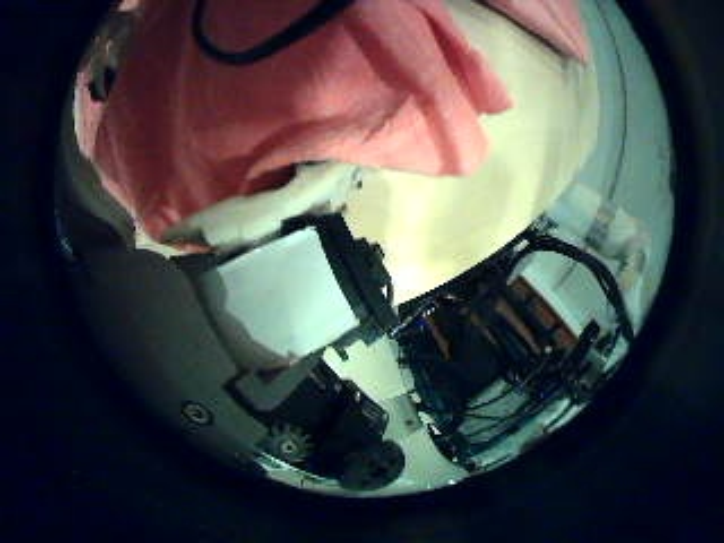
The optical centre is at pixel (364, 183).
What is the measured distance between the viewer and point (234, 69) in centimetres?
4.4

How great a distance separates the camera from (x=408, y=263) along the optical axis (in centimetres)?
10.4

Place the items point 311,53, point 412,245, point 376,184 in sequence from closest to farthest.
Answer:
point 311,53
point 376,184
point 412,245

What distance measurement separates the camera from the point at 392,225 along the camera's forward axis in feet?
0.284

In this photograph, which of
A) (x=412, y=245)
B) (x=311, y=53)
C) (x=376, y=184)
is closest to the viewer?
(x=311, y=53)

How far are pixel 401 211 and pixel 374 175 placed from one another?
0.026 meters

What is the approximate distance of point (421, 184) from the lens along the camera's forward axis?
81 mm

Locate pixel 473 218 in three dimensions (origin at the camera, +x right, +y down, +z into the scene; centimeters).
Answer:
(7.6, 2.4, 10.5)

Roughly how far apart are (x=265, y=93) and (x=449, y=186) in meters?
0.094

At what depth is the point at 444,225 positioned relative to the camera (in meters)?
0.098

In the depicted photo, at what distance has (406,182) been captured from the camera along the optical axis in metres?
0.079

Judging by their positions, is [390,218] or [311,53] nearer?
[311,53]

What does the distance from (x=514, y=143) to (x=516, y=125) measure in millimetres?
12

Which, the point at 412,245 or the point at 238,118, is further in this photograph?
the point at 412,245

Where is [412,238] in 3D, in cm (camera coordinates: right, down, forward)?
(2.8, 3.2, 9.5)

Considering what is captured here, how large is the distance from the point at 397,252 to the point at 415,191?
0.040 metres

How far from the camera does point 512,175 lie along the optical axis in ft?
0.335

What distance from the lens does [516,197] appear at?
4.57 inches

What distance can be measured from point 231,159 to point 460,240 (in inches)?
5.61

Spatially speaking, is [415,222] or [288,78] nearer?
[288,78]

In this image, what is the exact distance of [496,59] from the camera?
6.5 cm

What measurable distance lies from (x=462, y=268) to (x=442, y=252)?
4.9 cm

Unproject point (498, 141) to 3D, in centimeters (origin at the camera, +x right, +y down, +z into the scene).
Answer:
(8.2, -2.5, 8.5)
